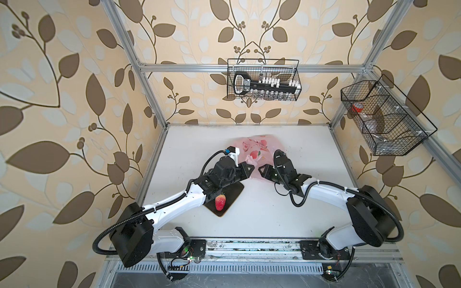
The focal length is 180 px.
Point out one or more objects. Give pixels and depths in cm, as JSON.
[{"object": "red capped item in basket", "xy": [358, 107], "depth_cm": 89.5}, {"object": "black tool set in basket", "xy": [243, 84], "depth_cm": 86.0}]
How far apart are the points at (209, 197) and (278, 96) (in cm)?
60.4
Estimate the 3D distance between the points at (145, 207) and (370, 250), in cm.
91.7
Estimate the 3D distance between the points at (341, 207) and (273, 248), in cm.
40.2
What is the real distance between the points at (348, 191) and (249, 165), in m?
0.371
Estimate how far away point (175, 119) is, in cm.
125.2
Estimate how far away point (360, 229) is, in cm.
46.2
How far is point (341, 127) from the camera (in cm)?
118.6
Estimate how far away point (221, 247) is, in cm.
76.1
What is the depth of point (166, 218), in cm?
46.8
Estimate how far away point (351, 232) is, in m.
0.524
